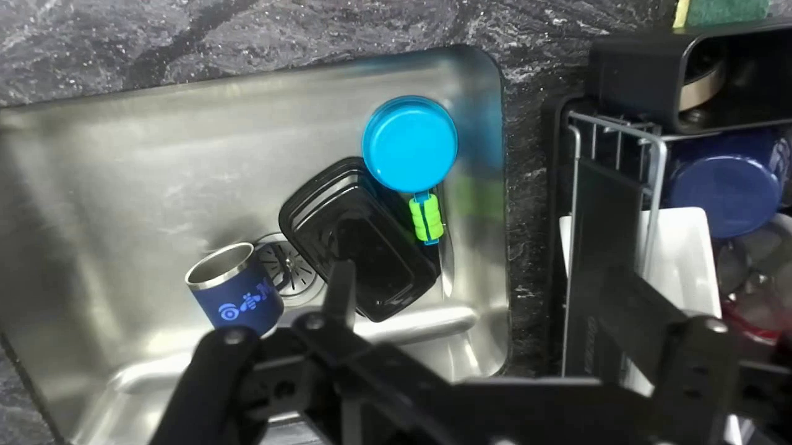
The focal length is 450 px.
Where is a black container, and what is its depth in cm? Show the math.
Position in the image: (371, 247)
Edges: (310, 179), (402, 310)
Span in pixels = √((402 - 310)² + (310 - 179)²) = 160 px
Real span ≈ 21.6 cm
Distance = focal length · real span / span in pixels = 450 · 21.6 / 160 = 60.8 cm
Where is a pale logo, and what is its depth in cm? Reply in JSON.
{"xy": [249, 303], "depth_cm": 54.8}
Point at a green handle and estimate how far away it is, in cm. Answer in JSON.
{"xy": [427, 219], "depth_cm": 57.8}
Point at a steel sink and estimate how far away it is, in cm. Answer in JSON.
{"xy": [124, 155], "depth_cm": 51.4}
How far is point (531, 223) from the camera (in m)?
0.48
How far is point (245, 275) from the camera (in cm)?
53.9
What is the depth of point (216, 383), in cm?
9.1
